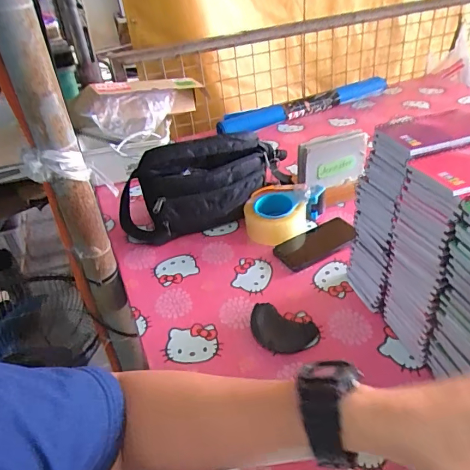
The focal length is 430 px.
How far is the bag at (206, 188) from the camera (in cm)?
85.3
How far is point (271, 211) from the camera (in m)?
0.817
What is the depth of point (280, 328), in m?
0.630
